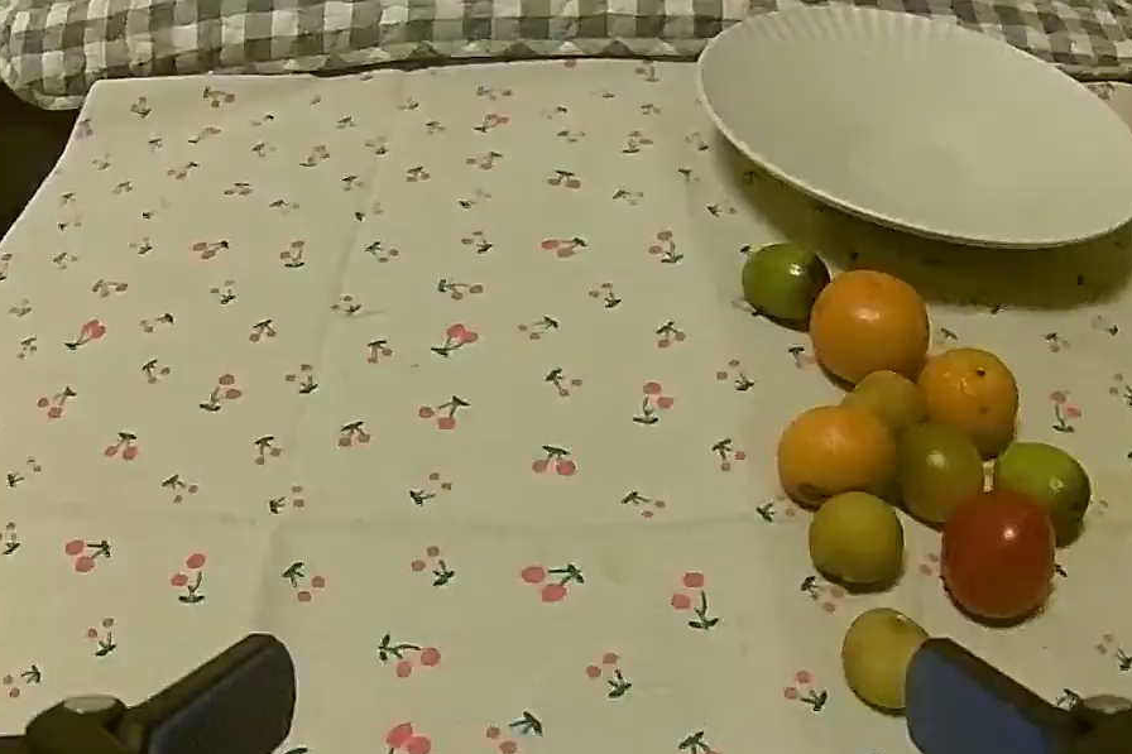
If a box is put right beside the orange fruit seen at (868,325) on its left-hand side in the picture, is it horizontally closer to the green fruit seen at (1044,472) than the orange fruit seen at (868,325) is?
(a) no
(b) yes
(a)
Looking from the camera, on which side of the orange fruit seen at (868,325) would you fail to find the green fruit seen at (1044,472), left or right?
(a) right
(b) left
(b)
A curtain is lowered over the photo from its top edge. Which of the orange fruit seen at (868,325) or the red fruit seen at (1002,536) gets covered first?
(a) the orange fruit
(b) the red fruit
(a)
